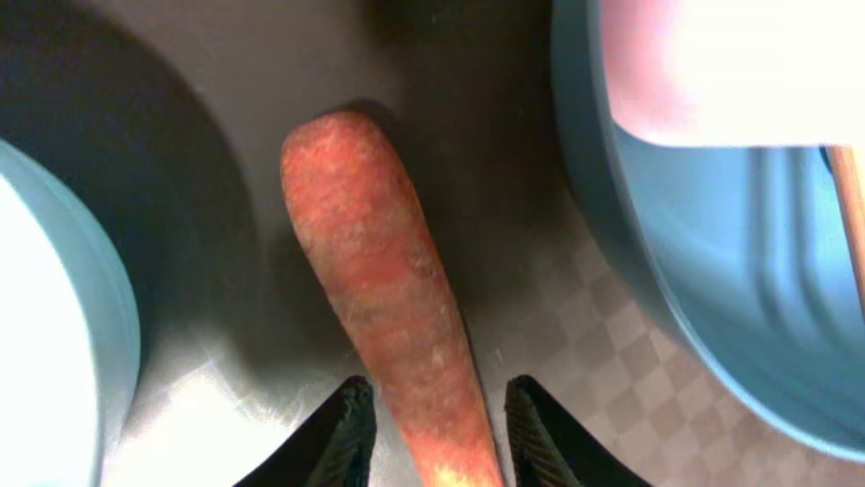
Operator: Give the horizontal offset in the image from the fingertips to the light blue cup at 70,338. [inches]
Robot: Left: 2.0 inches.
